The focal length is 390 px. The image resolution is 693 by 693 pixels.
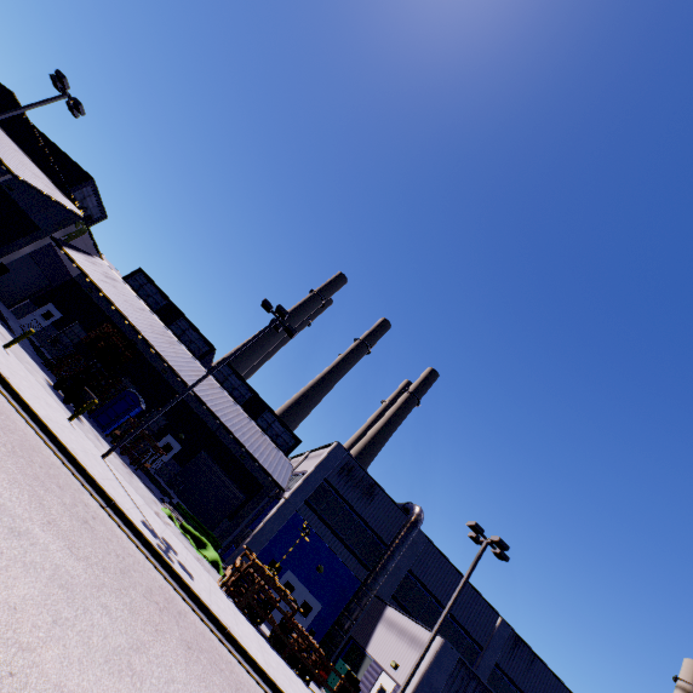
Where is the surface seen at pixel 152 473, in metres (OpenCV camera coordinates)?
(-13.43, 8.70, 26.73)

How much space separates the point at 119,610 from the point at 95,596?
0.67 meters

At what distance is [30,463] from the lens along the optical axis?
8.72 metres

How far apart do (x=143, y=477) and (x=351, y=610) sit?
49.0 ft

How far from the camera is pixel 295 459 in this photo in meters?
39.1

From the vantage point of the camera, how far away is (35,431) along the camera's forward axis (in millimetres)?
11053

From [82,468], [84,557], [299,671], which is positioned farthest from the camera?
[299,671]

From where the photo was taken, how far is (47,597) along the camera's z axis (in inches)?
205

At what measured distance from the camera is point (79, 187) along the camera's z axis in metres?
28.9

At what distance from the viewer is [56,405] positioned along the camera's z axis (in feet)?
52.0

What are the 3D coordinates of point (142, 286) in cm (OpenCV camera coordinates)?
(-1953, -574, 3645)

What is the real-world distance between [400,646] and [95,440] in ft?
59.3

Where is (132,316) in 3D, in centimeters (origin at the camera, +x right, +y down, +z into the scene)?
(-1541, -215, 2751)

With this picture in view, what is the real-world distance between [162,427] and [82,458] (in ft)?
63.3

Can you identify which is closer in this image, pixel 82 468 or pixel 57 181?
pixel 82 468

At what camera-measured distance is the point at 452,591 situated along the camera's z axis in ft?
87.0

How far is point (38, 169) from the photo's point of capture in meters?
27.1

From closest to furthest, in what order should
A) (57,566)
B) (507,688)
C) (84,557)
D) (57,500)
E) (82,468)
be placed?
(57,566)
(84,557)
(57,500)
(82,468)
(507,688)

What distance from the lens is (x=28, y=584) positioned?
5.06 m

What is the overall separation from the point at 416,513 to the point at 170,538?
16.7m

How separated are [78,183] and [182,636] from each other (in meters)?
32.2

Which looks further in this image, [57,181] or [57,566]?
[57,181]

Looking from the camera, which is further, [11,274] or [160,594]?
[11,274]
